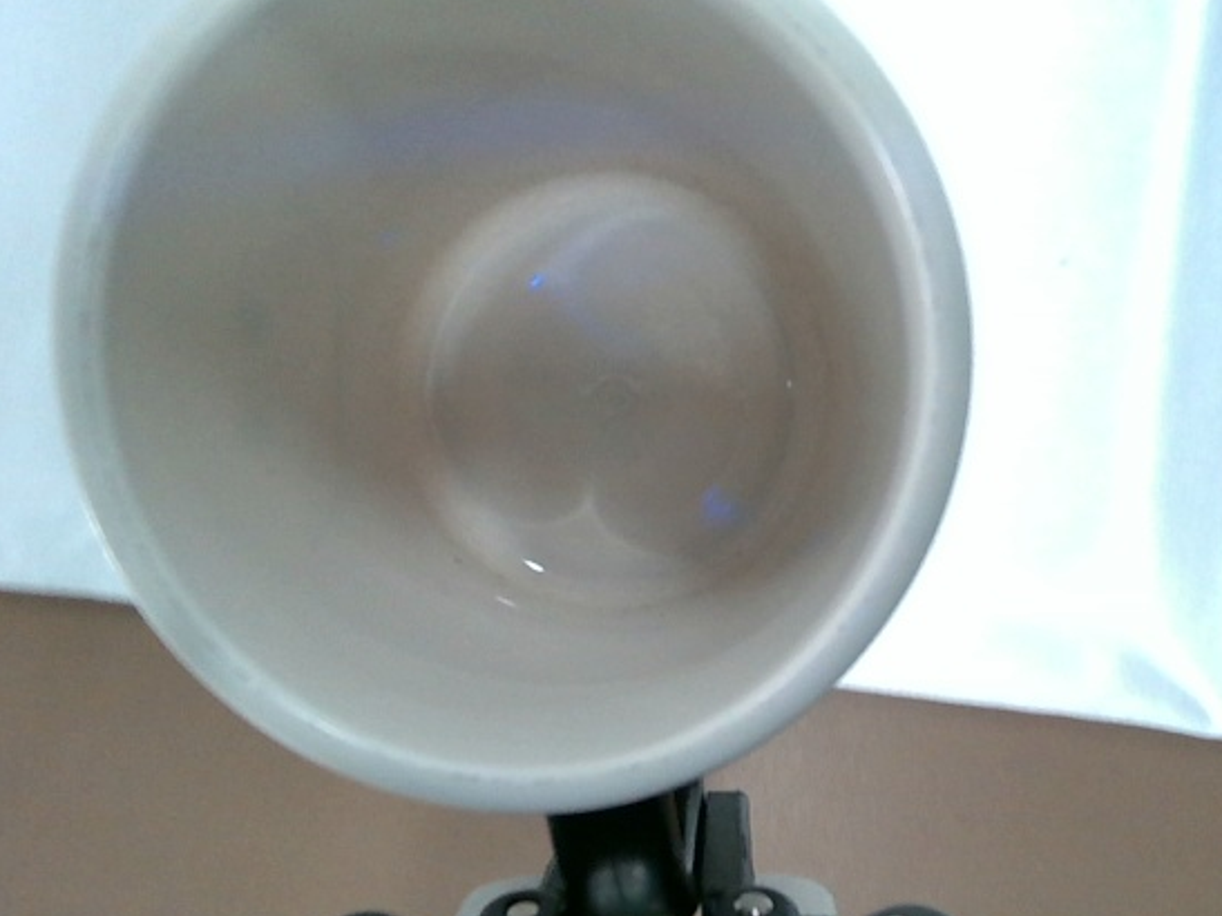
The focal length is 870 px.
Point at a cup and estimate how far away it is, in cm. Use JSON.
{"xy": [517, 322], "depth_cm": 16.3}
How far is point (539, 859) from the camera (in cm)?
28.5
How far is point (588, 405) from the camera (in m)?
0.167
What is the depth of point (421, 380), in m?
0.159
